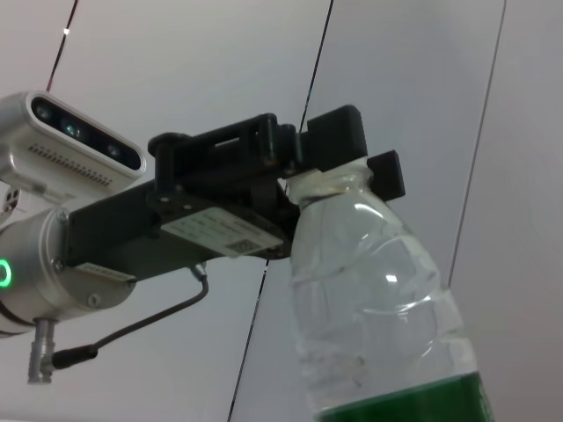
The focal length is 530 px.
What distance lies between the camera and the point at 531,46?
58.2 centimetres

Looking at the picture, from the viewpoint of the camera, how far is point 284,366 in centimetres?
79.5

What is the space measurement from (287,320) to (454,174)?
0.35 m

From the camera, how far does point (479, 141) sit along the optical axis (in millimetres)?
603

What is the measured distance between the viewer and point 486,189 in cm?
57.6

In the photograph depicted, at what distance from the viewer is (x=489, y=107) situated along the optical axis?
23.85 inches

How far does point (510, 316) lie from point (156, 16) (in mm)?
657

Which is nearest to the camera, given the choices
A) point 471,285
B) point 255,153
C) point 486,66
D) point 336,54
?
point 255,153

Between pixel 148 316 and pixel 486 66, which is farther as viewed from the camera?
pixel 148 316

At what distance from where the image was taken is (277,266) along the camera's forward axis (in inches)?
35.06

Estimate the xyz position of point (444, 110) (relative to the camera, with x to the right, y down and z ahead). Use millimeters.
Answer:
(195, -127, 664)

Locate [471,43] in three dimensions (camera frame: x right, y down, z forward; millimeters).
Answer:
(225, -207, 658)

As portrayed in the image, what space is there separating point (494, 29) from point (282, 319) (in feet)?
1.64

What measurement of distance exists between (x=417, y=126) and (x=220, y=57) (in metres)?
0.36

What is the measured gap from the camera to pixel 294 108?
37.12 inches

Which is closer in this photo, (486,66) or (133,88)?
(486,66)

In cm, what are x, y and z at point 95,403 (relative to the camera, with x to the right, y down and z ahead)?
(-28.0, 27.9, 78.5)

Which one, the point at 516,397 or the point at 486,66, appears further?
the point at 486,66

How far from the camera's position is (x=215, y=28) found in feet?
2.86

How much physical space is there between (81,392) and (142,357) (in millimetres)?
96

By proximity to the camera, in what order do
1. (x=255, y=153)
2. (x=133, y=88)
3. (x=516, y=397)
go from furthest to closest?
1. (x=133, y=88)
2. (x=516, y=397)
3. (x=255, y=153)

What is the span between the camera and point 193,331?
33.72 inches

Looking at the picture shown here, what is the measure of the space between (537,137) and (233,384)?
23.95 inches
